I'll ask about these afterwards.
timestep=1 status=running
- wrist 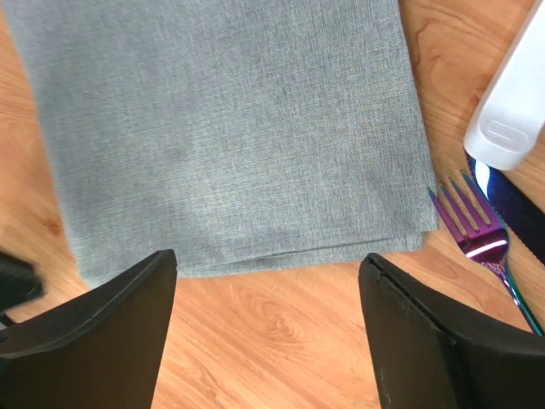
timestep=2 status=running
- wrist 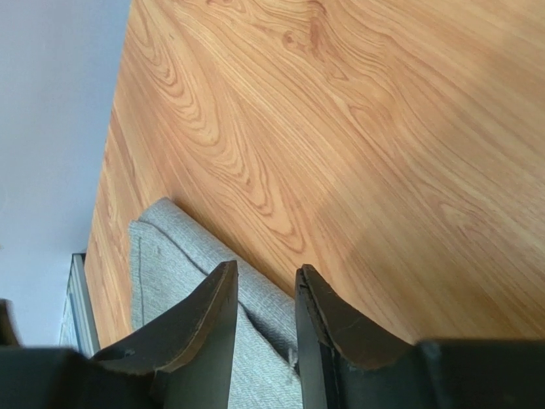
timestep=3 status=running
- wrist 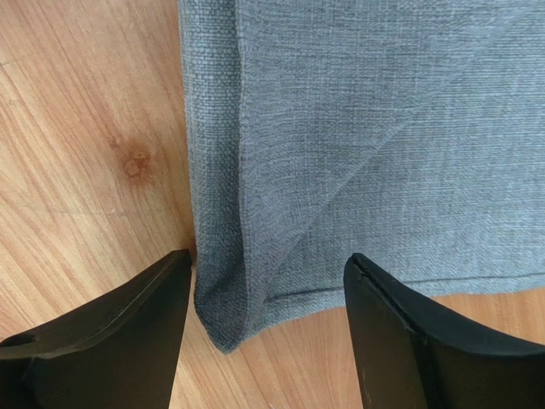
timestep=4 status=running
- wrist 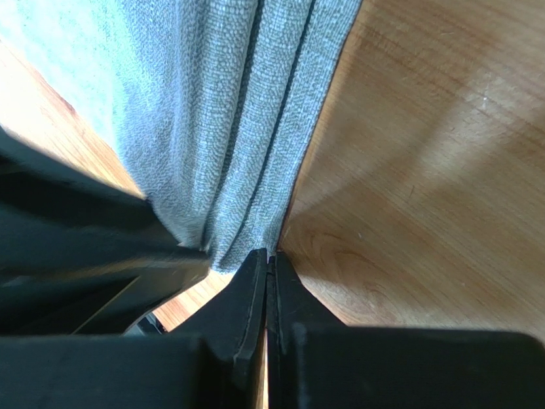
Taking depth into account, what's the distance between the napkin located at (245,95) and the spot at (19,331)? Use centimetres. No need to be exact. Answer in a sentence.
Between the napkin located at (245,95) and the spot at (19,331), the distance is 9 cm.

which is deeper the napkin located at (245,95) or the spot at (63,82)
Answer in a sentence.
Comparing the spot at (63,82) and the napkin located at (245,95), the more distant object is the spot at (63,82).

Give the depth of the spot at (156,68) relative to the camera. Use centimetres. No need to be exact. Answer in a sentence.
The depth of the spot at (156,68) is 15 cm.

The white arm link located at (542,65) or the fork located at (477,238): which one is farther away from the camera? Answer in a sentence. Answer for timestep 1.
Between the white arm link located at (542,65) and the fork located at (477,238), the more distant from the lens is the fork.

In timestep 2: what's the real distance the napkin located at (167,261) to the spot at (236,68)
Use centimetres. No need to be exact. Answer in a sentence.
The vector from the napkin located at (167,261) to the spot at (236,68) has a length of 14 cm.

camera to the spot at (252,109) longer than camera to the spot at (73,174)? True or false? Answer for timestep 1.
False

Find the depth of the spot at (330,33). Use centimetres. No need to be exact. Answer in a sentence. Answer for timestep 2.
The distance from the camera to the spot at (330,33) is 17 cm.

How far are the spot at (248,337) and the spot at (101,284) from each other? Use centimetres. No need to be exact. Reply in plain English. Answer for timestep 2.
Straight-line distance, the spot at (248,337) to the spot at (101,284): 38 cm.

